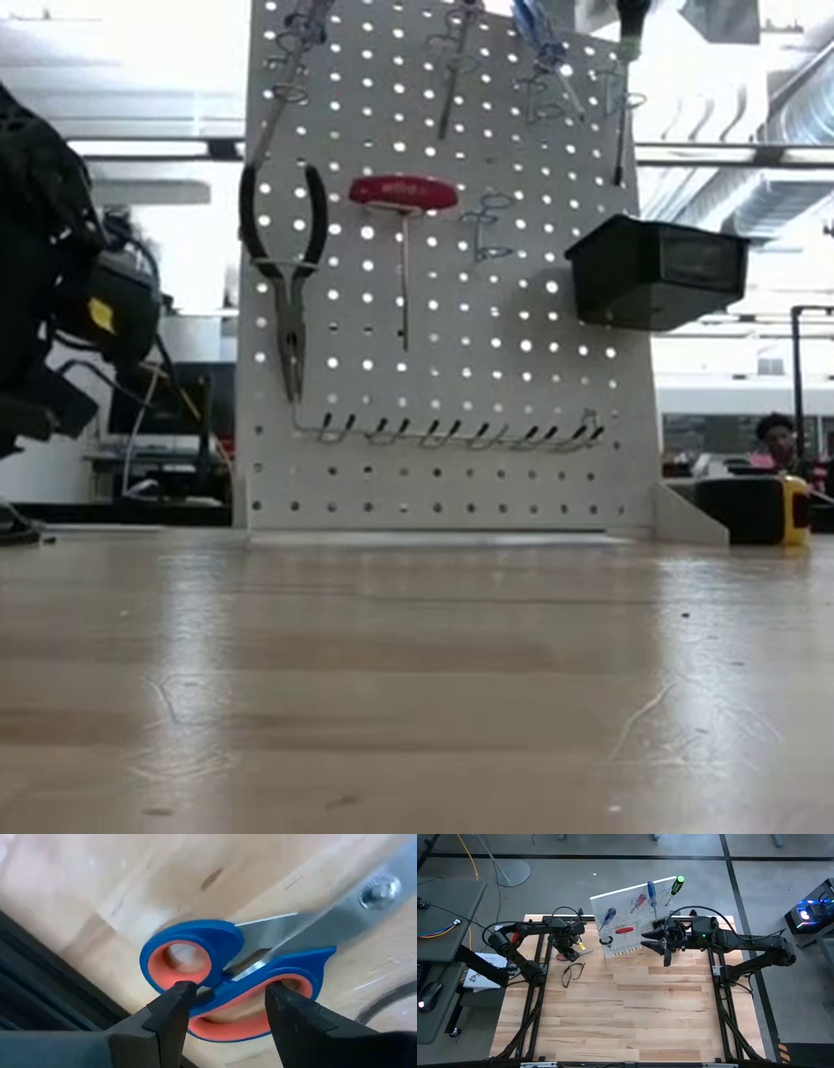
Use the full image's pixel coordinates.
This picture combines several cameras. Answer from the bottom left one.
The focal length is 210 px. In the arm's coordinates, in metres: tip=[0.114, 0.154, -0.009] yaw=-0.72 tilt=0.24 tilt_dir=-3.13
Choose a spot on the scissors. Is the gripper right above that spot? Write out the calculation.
Scissors: at (235, 974)
Going straight down, the gripper lands at: (229, 989)
Offset right in the picture ≈ 0.003 m
Offset up in the picture ≈ 0.012 m
Picture right, in the arm's axes = (cos(yaw), sin(yaw)) = (cos(-0.72), sin(-0.72)) = (0.752, -0.659)
Picture up, in the arm's axes = (-sin(yaw), cos(yaw)) = (0.659, 0.752)
Move = offset right * picture right + offset up * picture up = 0.003 * (0.752, -0.659) + 0.012 * (0.659, 0.752) = (0.010, 0.007) m
Target = tip + move = (0.114, 0.154) + (0.010, 0.007) = (0.124, 0.161) m
Length of the move = sqrt(0.010^2 + 0.007^2) = 0.012 m
Lined up (within 0.02 m)? 0.012 < 0.02, so yes
